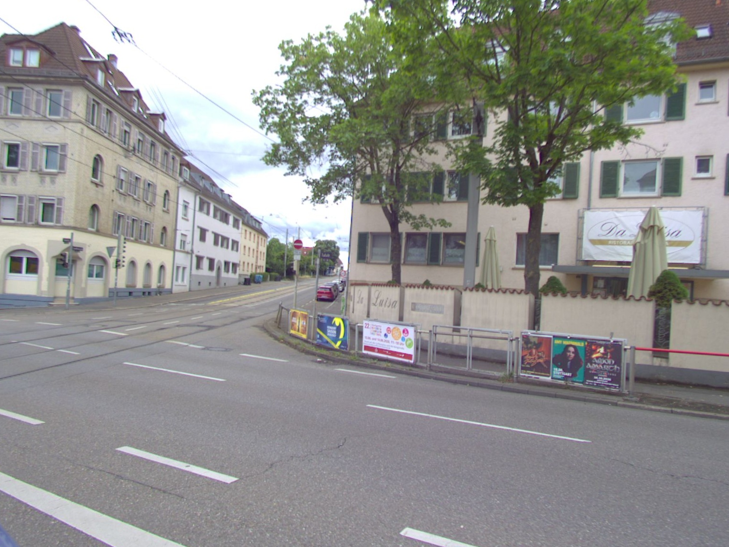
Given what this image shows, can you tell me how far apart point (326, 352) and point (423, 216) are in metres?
11.2

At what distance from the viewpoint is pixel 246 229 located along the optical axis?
257 ft

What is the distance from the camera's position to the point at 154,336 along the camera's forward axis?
15.3m

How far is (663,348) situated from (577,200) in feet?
36.9

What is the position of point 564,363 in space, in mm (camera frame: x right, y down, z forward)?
(3856, 1694, 9258)

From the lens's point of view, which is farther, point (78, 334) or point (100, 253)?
point (100, 253)

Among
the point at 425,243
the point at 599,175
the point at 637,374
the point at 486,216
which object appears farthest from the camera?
the point at 425,243

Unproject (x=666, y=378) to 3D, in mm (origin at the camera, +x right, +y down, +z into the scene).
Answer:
(6251, 2113, 9984)

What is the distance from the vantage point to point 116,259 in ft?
95.6

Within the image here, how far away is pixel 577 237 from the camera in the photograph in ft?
66.0

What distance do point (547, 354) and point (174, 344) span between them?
32.6 feet

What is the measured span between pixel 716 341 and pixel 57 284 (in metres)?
31.4

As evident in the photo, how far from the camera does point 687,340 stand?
981 centimetres

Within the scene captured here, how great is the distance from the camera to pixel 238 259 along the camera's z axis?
63.7 metres

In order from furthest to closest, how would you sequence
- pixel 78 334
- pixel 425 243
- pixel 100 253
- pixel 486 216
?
pixel 100 253
pixel 425 243
pixel 486 216
pixel 78 334

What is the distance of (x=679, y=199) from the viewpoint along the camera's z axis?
61.2 feet

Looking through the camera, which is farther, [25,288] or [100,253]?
[100,253]

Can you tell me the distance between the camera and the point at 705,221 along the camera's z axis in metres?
18.2

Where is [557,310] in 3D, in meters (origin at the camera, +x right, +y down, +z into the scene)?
(4.56, 0.84, 11.31)

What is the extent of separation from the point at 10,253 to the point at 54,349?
2097cm

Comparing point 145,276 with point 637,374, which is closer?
point 637,374

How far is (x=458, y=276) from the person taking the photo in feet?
72.5

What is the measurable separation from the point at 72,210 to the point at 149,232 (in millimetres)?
9980
